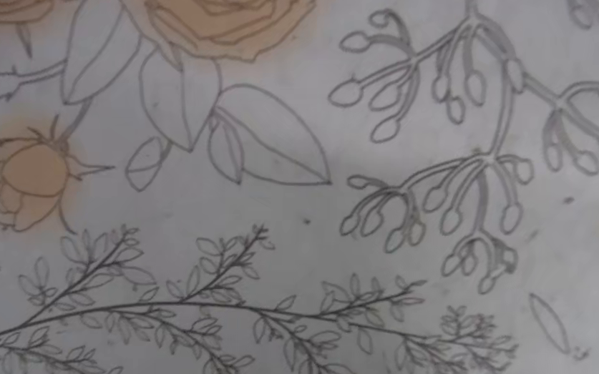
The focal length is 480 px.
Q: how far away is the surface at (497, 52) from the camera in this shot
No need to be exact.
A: 0.10 metres
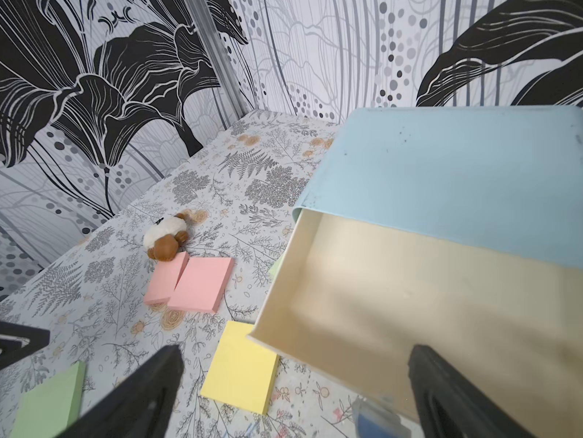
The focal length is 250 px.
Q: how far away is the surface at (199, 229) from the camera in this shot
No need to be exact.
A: 0.46 metres
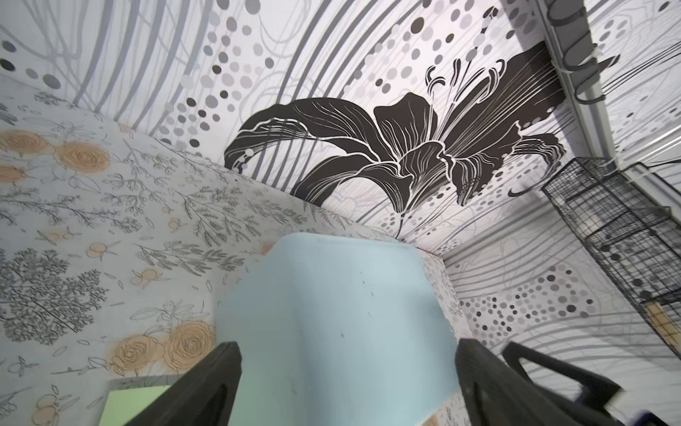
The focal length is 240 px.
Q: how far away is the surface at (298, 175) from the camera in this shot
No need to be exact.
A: 0.42 metres
